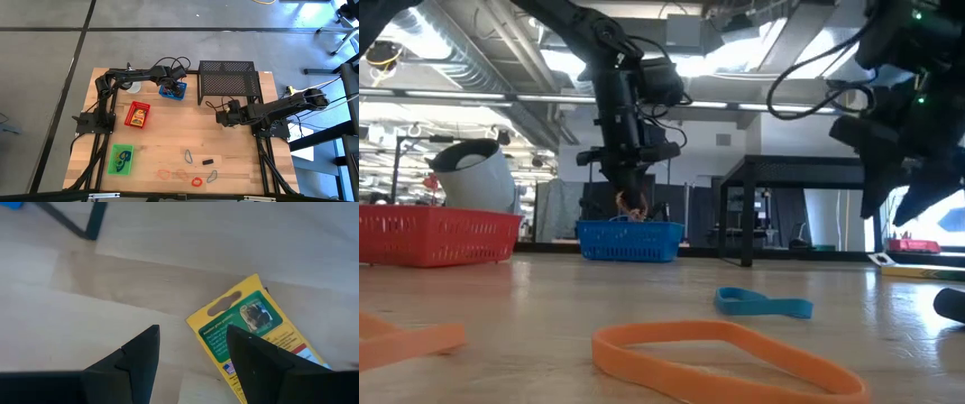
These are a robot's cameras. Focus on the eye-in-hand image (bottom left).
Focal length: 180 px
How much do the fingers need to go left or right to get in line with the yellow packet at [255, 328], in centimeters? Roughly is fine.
right 5 cm
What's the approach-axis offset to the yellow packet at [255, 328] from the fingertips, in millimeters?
34 mm
